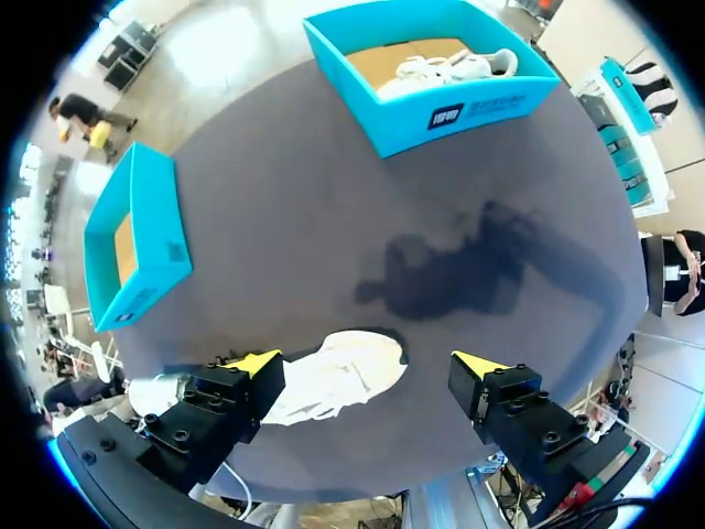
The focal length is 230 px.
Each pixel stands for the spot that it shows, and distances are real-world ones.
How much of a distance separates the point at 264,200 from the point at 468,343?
0.416 meters

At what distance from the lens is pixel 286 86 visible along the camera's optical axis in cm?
35.2

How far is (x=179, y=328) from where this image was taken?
371 mm

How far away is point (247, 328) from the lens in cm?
36.0

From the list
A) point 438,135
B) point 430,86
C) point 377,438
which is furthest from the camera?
point 377,438

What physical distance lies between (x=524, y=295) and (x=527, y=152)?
0.903ft

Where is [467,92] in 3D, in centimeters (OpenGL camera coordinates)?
(12.9, 23.3, -21.4)

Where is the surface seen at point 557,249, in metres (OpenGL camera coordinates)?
(0.358, 0.040, -0.328)

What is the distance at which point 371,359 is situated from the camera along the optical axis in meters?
0.281

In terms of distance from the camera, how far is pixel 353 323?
0.350 m

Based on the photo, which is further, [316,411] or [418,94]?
[316,411]

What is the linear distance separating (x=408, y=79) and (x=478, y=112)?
12.4cm

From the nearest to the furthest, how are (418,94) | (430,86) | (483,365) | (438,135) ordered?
(483,365)
(418,94)
(430,86)
(438,135)

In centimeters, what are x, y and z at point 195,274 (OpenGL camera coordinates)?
(-34.0, -0.8, -36.5)

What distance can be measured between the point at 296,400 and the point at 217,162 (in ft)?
1.497

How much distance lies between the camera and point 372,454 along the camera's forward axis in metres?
0.350

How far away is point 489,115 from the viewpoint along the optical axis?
11.61 inches

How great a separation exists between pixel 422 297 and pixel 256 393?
297 millimetres

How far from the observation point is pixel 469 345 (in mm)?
341

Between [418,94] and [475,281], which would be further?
[475,281]

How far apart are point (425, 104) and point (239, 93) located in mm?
447

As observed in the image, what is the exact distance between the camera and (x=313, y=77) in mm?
349

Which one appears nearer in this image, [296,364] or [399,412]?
[296,364]
